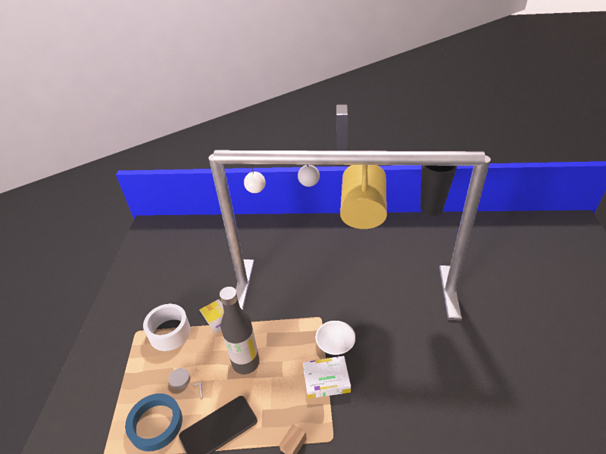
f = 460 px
[request] Of the phone at (x=218, y=427) and pixel (x=551, y=262), which lies nearer to the camera?
(A) pixel (x=551, y=262)
(B) the phone at (x=218, y=427)
[reply] (B)
[request] Estimate the distance between the camera and the cap at (x=179, y=378).
(A) 37.4 in
(B) 20.9 in
(C) 11.7 in
[reply] (A)
[request] Please tell me the depth of the bowl at (x=335, y=337) as seen from the camera.
(A) 62.2 in
(B) 39.9 in
[reply] (B)
[request] distance from pixel (x=570, y=367) to the bowl at (x=335, y=337)?
(A) 13.1 in
(B) 27.6 in
(C) 9.1 in
(D) 19.0 in
[reply] (D)
[request] which one closer to camera, pixel (x=231, y=349) or pixel (x=7, y=251)?
(A) pixel (x=7, y=251)
(B) pixel (x=231, y=349)
[reply] (B)
[request] How far does the camera sit from pixel (x=190, y=328)?
(A) 29.5 in
(B) 41.6 in
(C) 20.9 in
[reply] (B)
[request] Find the depth of pixel (x=570, y=367).
(A) 36.9 in
(B) 61.9 in
[reply] (A)
